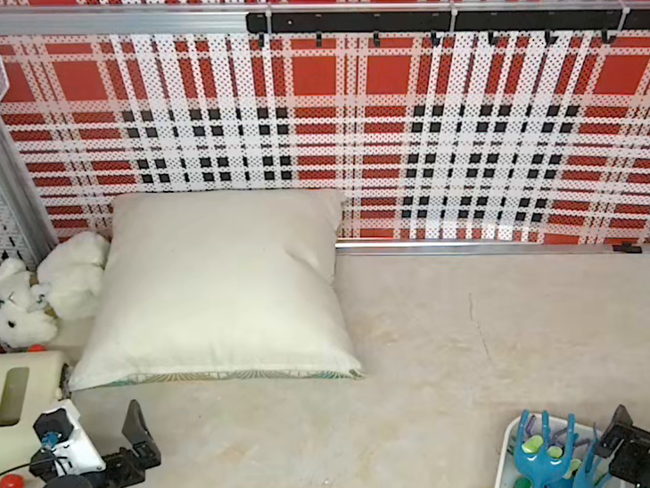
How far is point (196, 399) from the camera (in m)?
1.033
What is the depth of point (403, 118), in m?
1.080
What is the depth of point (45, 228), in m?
1.238
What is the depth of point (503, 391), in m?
1.045
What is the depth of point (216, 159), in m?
1.145
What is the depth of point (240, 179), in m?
1.185
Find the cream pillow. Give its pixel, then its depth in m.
(193, 287), 1.025 m
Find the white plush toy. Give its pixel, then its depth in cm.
(28, 306), 105.0 cm
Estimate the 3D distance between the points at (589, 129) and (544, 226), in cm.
21.9
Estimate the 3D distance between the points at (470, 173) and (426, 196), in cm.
9.2
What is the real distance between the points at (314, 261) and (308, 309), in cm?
9.2
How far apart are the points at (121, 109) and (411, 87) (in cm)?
46.8
